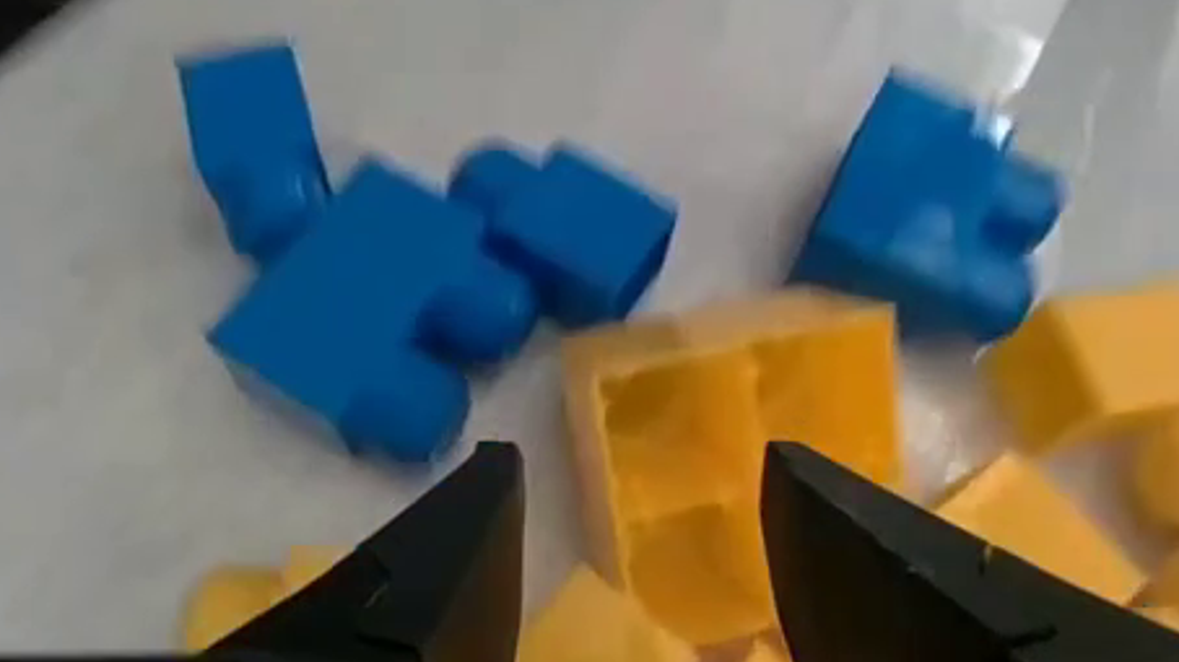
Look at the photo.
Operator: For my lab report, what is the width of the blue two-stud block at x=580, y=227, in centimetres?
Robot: around 3.5 centimetres
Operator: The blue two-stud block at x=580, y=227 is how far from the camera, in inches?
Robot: around 8.4 inches
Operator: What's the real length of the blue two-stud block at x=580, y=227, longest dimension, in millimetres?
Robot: around 59 millimetres
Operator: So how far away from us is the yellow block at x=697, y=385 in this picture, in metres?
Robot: around 0.171 metres
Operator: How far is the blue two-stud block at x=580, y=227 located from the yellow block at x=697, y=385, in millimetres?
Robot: around 61 millimetres
